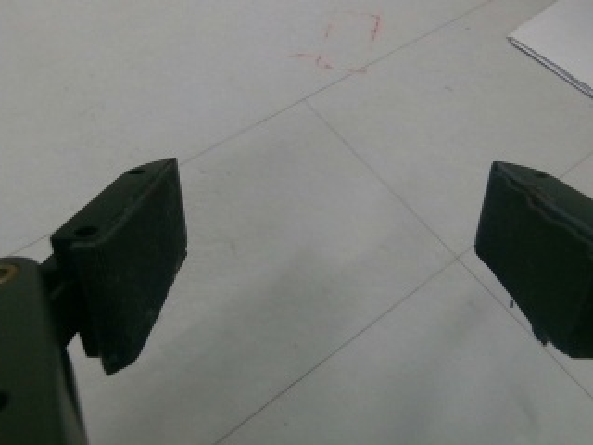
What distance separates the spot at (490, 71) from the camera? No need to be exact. Maybe 182 mm.
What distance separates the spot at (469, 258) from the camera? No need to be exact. Maybe 140 mm.
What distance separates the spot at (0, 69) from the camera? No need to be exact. Maybe 187 mm.
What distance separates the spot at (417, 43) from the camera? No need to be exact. Maybe 191 mm.
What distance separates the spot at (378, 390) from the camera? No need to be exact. Maybe 121 mm.
